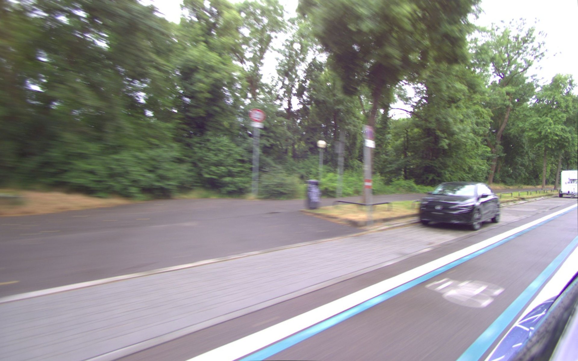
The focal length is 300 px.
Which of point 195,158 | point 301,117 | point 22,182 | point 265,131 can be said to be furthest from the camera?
point 301,117

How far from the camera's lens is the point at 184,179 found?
16.6 m

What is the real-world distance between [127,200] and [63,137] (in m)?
3.03

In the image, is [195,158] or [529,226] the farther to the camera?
[195,158]

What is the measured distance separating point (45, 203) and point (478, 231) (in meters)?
13.1

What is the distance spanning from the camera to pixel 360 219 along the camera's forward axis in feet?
29.7

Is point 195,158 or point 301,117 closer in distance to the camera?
point 195,158

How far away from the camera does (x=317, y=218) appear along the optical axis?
9570 millimetres

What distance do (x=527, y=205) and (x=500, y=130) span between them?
88.2ft

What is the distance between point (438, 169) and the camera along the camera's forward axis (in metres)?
28.2

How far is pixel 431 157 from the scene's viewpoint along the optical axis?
92.1ft

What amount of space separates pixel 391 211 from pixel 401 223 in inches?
43.0

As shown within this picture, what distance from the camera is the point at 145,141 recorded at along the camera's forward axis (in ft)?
47.9

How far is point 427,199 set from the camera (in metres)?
9.58

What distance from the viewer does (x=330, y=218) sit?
9.82 meters

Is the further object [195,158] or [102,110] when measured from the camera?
[195,158]

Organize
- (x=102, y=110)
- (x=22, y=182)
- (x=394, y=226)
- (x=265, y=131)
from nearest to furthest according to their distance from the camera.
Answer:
(x=394, y=226) < (x=22, y=182) < (x=102, y=110) < (x=265, y=131)

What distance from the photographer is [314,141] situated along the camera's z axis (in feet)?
99.9

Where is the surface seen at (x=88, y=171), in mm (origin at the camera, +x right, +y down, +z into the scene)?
(-7393, -217, 11214)

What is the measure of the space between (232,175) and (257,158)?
227cm

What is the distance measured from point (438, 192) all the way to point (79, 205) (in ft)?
39.0

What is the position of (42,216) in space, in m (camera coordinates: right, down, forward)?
(-6.47, 1.00, 7.98)

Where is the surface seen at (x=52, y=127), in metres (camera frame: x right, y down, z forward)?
(-8.22, -1.68, 10.57)
